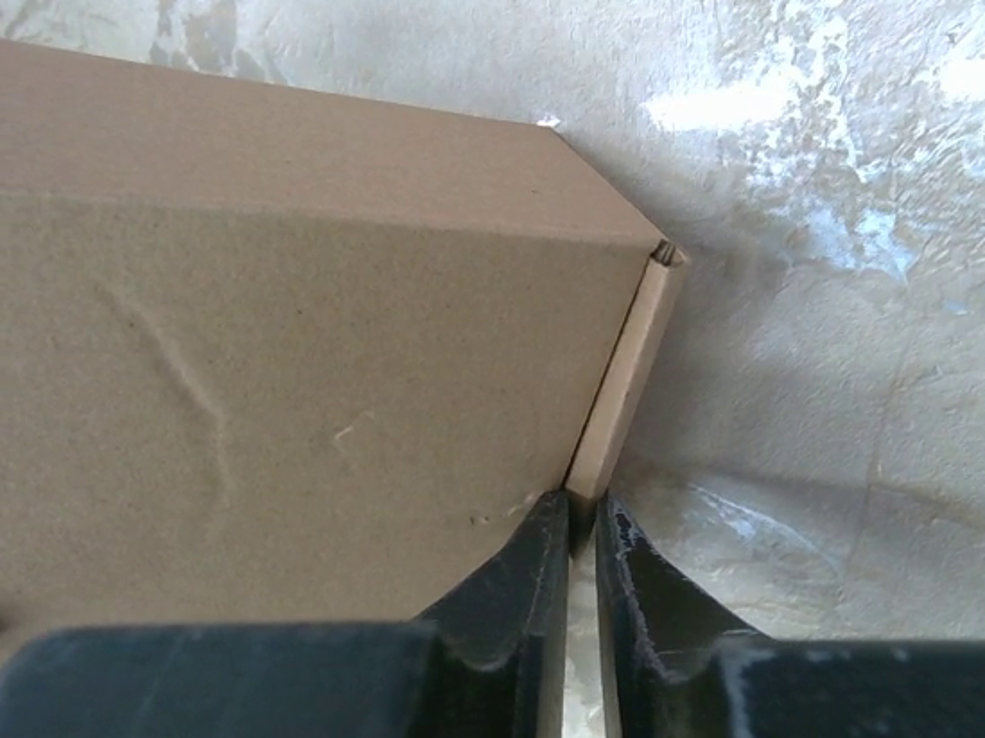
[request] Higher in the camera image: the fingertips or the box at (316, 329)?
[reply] the box at (316, 329)
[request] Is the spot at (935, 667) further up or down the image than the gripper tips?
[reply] down
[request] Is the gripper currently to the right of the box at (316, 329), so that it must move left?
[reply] yes
